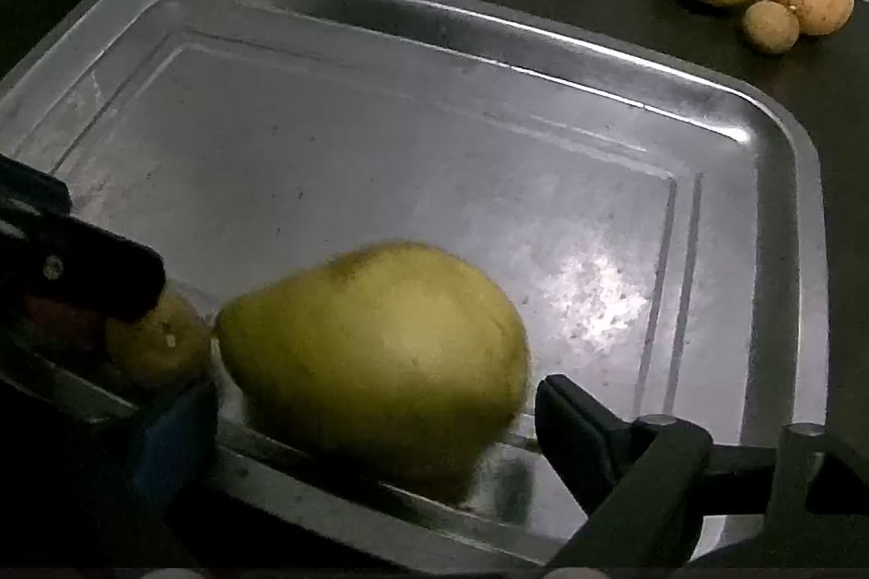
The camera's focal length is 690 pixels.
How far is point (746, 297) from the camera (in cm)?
19.3
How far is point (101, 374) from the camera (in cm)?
16.9
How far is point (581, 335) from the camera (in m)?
0.188
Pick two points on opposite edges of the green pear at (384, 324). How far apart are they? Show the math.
True span ≈ 4.5 cm
Edge pixels: (333, 457), (416, 244)
Span in pixels = sqrt((416 - 333)^2 + (457 - 244)^2) = 229 px
